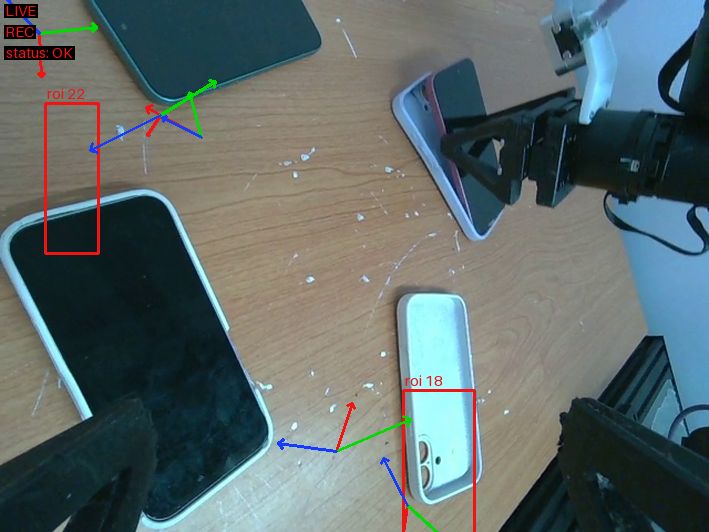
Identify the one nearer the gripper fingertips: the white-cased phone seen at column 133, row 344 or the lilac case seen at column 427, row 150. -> Of the white-cased phone seen at column 133, row 344 and the lilac case seen at column 427, row 150, the fingers are closer to the white-cased phone.
